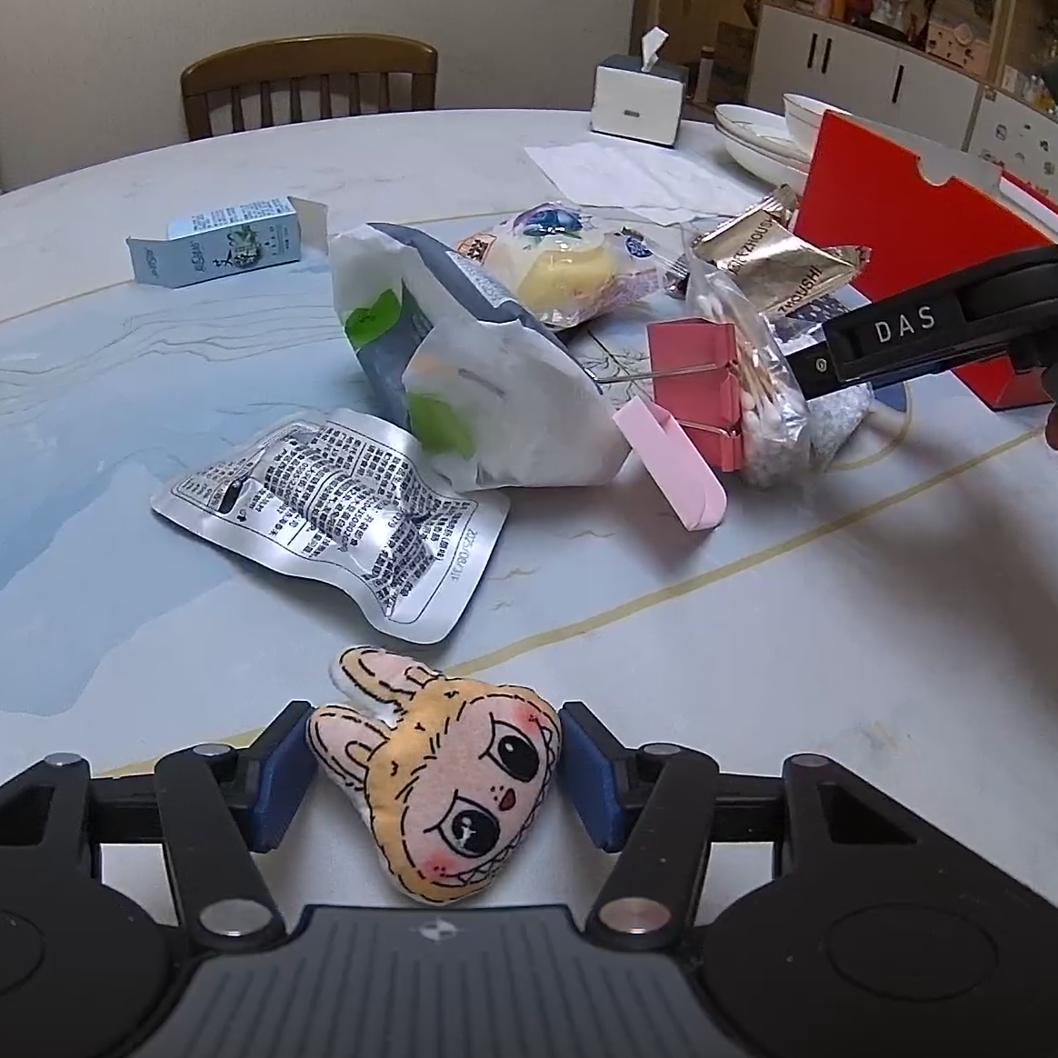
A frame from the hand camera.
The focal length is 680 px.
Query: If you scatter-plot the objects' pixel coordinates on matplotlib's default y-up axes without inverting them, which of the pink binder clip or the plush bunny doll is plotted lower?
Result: the pink binder clip
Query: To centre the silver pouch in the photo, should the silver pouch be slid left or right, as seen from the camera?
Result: right
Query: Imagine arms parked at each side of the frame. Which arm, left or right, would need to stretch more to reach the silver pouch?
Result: right
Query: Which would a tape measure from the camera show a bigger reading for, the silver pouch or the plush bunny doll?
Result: the silver pouch
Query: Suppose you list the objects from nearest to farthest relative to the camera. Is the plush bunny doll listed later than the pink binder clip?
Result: no
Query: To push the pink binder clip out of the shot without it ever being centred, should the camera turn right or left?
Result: left
